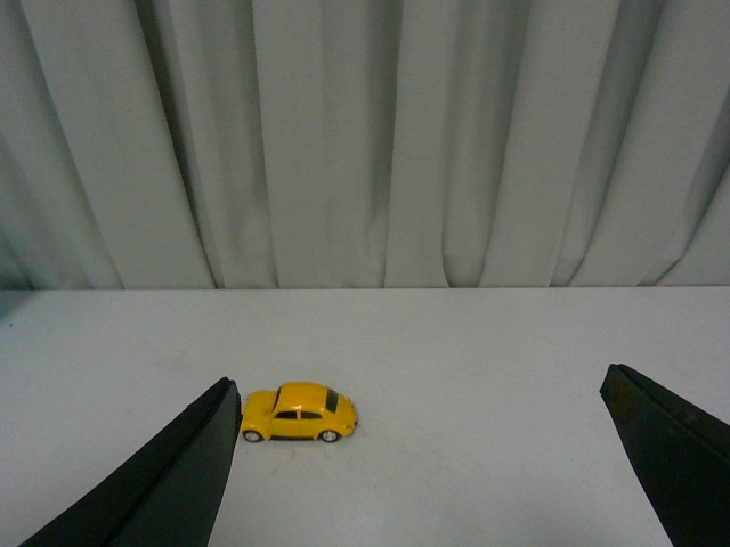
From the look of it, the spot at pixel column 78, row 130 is 45.1 cm from the camera.
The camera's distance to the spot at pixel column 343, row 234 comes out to 52.7 cm.
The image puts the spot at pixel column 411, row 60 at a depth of 40.8 cm.
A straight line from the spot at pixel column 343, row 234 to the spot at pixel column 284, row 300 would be 14.1 cm long.
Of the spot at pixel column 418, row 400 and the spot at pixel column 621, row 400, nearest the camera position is the spot at pixel column 621, row 400.
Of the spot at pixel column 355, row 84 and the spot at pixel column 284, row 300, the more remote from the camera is the spot at pixel column 284, row 300.
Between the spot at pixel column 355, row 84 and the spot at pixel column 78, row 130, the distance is 28.1 cm.
